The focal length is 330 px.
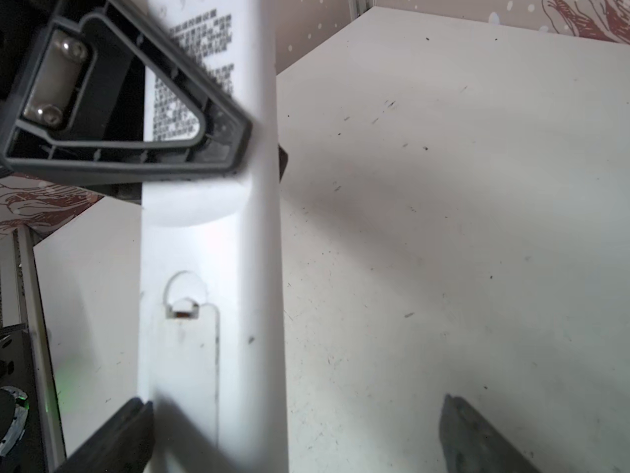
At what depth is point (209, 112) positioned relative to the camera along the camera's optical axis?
0.312 feet

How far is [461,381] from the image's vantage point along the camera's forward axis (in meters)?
0.245

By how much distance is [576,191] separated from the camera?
0.310m

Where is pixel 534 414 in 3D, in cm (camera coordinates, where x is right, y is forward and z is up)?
(14.0, 22.6, -10.6)

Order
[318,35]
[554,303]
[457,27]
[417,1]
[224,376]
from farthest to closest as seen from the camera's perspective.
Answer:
[318,35], [417,1], [457,27], [554,303], [224,376]

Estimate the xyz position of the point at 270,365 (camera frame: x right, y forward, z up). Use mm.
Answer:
(-12, 90, -32)

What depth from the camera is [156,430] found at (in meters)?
0.094

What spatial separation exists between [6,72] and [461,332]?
0.954 feet

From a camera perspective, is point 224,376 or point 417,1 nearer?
point 224,376

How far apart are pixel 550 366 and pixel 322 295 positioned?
17.1 cm

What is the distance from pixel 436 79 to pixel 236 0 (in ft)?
1.391

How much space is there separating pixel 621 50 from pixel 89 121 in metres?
0.550

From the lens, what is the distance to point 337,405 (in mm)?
254

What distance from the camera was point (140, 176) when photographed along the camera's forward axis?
101 millimetres

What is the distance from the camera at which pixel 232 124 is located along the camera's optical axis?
9.2 centimetres

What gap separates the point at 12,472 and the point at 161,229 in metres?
0.318

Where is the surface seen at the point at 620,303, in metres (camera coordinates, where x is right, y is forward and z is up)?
(0.217, 0.251, -0.044)

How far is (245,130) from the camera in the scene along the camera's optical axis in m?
0.090

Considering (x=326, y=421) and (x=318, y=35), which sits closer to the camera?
(x=326, y=421)

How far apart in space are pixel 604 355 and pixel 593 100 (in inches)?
10.61

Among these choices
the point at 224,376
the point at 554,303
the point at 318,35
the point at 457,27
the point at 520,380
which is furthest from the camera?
the point at 318,35

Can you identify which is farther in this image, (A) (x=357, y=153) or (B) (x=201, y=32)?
(A) (x=357, y=153)

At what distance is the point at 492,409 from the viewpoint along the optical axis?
232 mm
